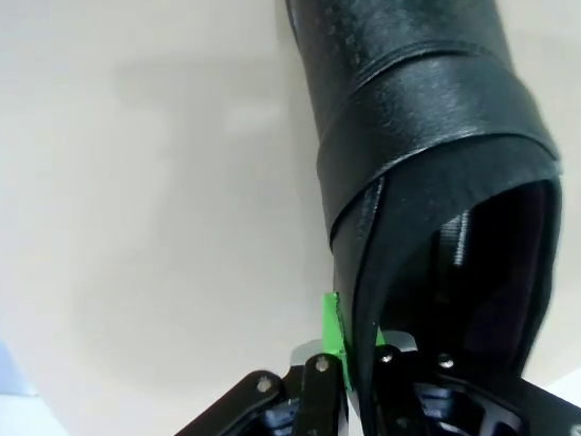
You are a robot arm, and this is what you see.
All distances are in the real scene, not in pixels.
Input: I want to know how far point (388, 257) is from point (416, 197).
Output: 17mm
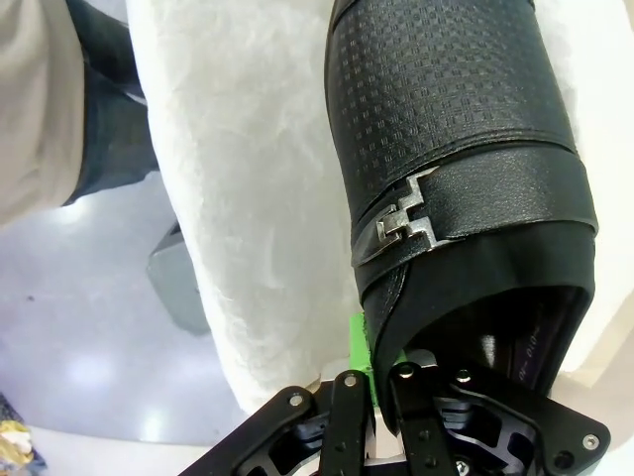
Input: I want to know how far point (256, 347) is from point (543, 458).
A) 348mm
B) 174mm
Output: B)
